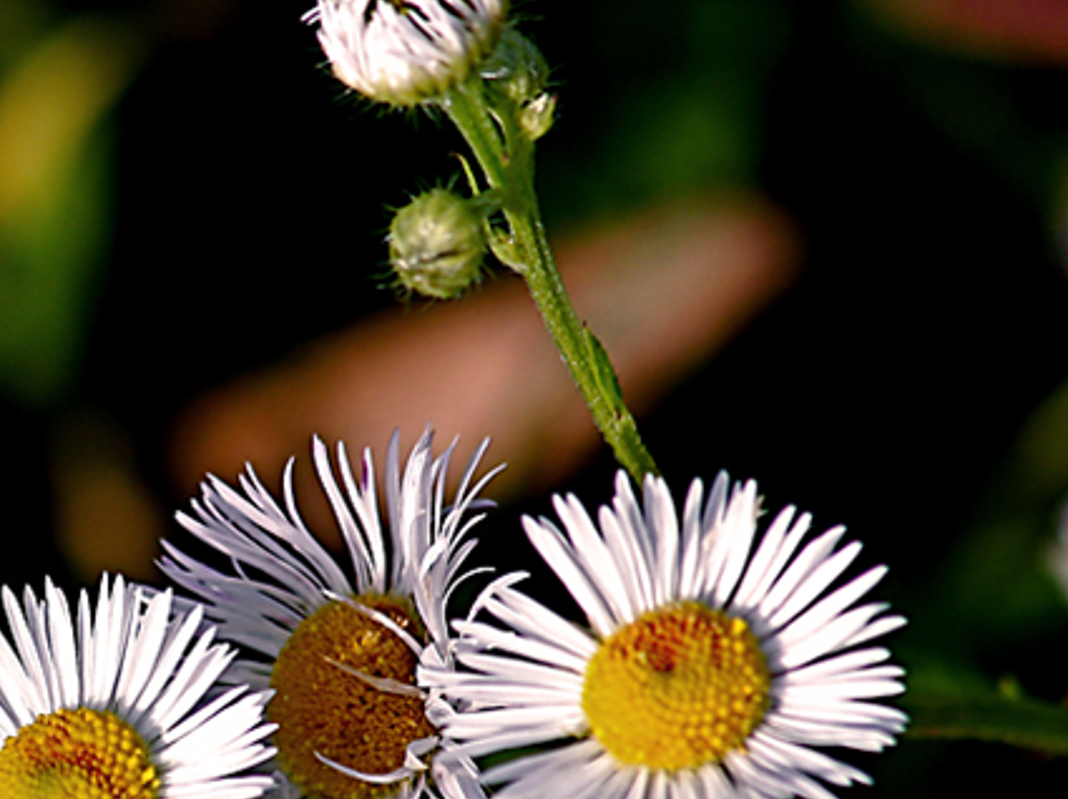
Give the 3D distance separating the yellow pollen disc at x=345, y=697 and the green stem at x=544, y=272.
18 millimetres
